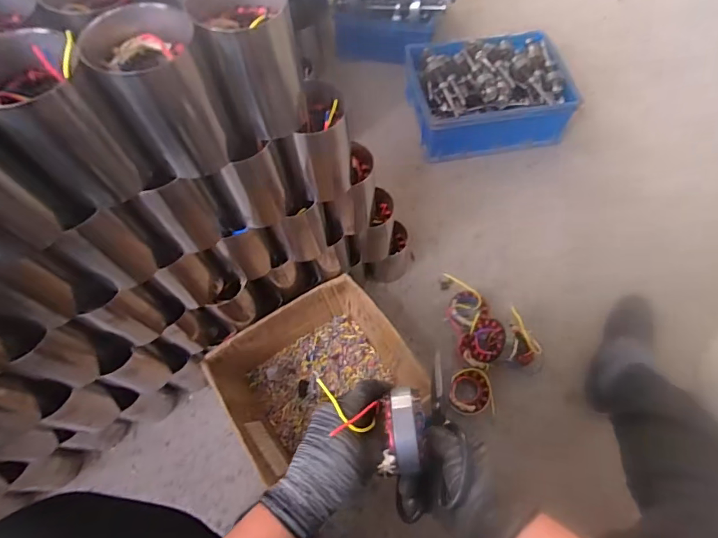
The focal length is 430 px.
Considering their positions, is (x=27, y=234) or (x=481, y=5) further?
(x=481, y=5)

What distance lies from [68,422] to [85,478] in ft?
0.826

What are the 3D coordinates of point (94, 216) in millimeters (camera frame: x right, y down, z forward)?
(-269, -54, 473)

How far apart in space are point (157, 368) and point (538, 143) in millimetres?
1050

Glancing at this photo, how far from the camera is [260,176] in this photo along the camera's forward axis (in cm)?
56.0

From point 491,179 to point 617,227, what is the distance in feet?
1.077

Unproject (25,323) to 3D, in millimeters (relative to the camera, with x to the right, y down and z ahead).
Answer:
(-392, 65, 554)

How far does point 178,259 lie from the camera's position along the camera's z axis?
602 mm

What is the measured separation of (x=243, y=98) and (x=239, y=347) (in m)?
0.477

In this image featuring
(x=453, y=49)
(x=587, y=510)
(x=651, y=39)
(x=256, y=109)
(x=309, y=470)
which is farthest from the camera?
(x=651, y=39)

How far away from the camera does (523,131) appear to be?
1.083 meters

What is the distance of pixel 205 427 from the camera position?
2.815ft

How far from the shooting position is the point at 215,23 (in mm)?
431

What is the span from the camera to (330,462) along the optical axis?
16.47 inches

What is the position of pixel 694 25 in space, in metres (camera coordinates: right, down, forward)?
(1.121, -0.817, 1.313)

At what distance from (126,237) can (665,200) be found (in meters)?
1.143

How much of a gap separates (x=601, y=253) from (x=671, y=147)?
0.452 m

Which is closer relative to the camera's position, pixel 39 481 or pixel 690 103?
pixel 39 481

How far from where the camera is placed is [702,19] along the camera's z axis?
1323 millimetres

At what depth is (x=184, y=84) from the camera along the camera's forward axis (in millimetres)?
410

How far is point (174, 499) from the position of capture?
79.2 cm

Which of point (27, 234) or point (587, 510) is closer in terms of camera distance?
point (27, 234)

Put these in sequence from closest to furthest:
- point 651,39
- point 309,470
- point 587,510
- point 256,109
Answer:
point 309,470 → point 256,109 → point 587,510 → point 651,39
